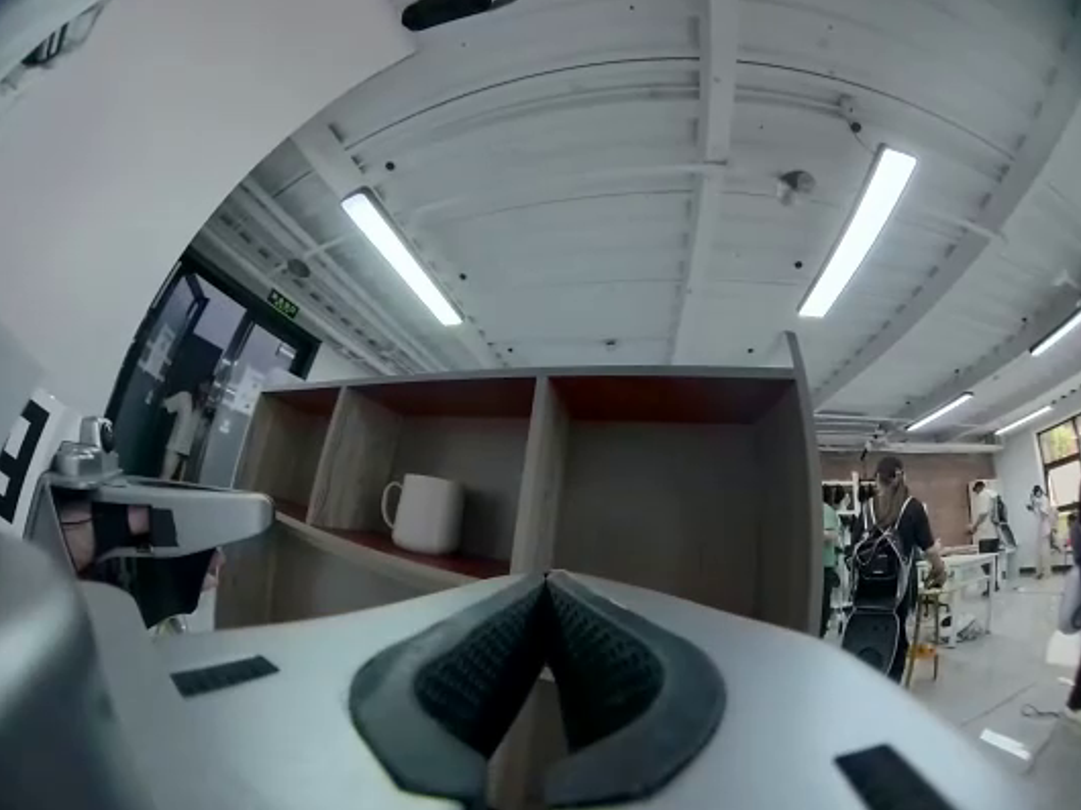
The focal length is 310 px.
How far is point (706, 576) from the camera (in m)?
0.32
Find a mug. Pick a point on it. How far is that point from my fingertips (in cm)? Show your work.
Where the fingertips would meet: pixel (529, 566), depth: about 10.7 cm
Mug: pixel (427, 515), depth: about 34.6 cm
Forward = object depth - fingertip depth = 34.6 - 10.7 = 23.9 cm
Right of the fingertips: about -13.8 cm
Down from the fingertips: about 5.9 cm
Distance = sqrt(forward^2 + right^2 + down^2) = sqrt(23.9^2 + (-13.8)^2 + 5.9^2) = 28.2 cm
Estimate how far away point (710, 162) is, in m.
1.10
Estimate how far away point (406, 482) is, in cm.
36.2
